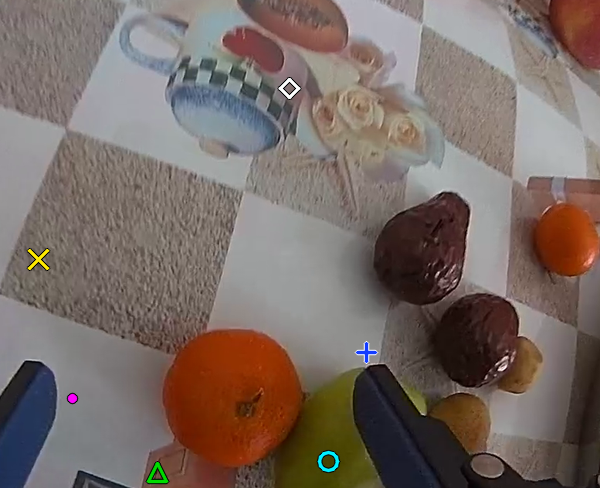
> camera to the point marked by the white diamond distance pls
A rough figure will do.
182 mm
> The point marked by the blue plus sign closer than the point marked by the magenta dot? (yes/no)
No
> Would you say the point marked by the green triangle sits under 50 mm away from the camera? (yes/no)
No
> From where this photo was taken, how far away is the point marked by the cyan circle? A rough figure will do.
121 mm
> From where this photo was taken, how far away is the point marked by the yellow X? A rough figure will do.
128 mm
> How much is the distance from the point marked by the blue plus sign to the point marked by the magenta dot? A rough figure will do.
101 mm
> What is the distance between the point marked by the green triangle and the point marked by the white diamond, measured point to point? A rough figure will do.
147 mm
